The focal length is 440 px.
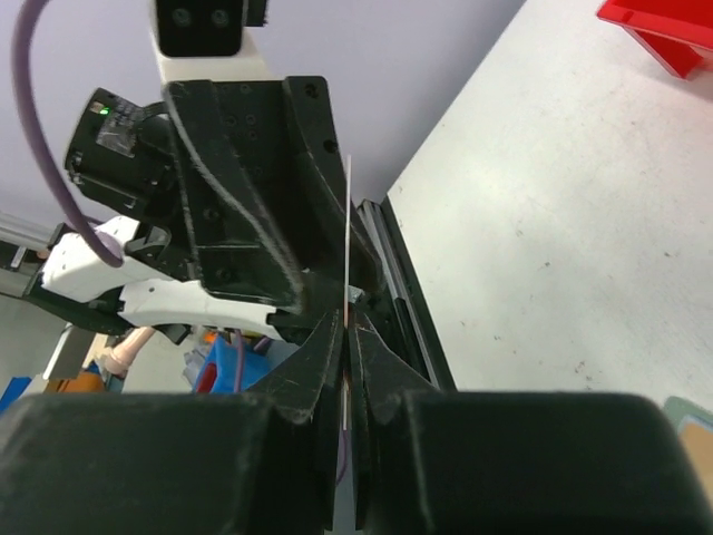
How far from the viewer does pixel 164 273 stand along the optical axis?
0.366 m

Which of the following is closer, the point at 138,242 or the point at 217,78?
the point at 217,78

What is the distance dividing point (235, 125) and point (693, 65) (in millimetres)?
343

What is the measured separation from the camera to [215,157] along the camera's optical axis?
18.4 centimetres

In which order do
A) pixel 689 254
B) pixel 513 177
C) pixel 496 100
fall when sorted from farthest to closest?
pixel 496 100
pixel 513 177
pixel 689 254

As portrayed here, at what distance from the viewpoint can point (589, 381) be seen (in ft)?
1.009

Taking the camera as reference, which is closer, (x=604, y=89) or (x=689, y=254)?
(x=689, y=254)

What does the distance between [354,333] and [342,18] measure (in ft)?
1.967

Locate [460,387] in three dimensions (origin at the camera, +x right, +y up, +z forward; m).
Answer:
(0.103, -0.117, 0.423)

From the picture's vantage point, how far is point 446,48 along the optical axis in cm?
63.8

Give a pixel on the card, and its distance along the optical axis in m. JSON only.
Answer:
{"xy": [348, 223], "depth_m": 0.184}

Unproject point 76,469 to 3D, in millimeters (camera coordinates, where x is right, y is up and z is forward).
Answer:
(-19, -14, 30)

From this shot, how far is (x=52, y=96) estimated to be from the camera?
0.585 meters

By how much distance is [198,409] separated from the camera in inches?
1.29

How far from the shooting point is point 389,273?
610 millimetres

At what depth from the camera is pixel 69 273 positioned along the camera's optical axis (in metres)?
0.432

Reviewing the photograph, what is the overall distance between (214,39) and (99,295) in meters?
0.375

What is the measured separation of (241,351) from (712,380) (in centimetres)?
74.5
